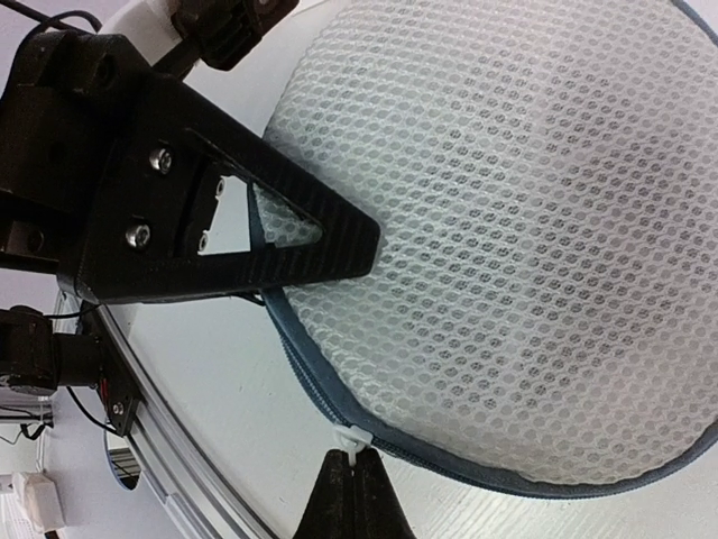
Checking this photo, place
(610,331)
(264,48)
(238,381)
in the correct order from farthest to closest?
(264,48)
(238,381)
(610,331)

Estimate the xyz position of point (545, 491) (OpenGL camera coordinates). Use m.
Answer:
(0.053, -0.060, -0.084)

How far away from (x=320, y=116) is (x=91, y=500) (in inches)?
24.20

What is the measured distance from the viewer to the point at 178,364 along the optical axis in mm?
335

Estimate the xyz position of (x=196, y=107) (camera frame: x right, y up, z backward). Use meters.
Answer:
(-0.042, 0.044, -0.093)

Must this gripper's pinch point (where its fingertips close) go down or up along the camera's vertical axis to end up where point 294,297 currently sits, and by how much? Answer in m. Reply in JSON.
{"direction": "up", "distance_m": 0.043}

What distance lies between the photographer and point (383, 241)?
11.0 centimetres

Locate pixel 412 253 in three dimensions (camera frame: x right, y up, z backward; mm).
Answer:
(17, 5, -108)

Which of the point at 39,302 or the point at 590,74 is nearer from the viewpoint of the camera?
the point at 590,74

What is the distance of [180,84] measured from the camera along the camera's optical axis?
90 millimetres

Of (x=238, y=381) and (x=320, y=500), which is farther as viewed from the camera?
(x=238, y=381)

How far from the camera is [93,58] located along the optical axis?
7.0 centimetres

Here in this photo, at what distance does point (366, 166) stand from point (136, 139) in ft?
0.223

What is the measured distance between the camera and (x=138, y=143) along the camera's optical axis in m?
0.087

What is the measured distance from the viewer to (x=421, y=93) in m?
0.114

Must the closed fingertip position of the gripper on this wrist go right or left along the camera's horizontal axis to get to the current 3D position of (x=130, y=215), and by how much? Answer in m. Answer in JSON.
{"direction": "left", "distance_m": 0.059}

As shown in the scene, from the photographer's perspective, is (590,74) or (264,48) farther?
(264,48)

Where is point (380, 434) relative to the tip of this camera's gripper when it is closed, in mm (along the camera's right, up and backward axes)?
(7, 8, -2)

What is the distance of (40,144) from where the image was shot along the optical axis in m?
0.070

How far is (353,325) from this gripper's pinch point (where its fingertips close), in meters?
0.039

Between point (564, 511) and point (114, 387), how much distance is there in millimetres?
433

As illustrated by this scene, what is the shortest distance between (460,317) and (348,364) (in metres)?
0.034

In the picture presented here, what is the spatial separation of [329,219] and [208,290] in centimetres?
3.7

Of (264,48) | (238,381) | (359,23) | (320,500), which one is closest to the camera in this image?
(320,500)

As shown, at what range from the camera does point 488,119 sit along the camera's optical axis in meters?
0.106

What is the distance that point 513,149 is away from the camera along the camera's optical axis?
0.104 metres

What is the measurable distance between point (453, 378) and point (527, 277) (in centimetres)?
3.4
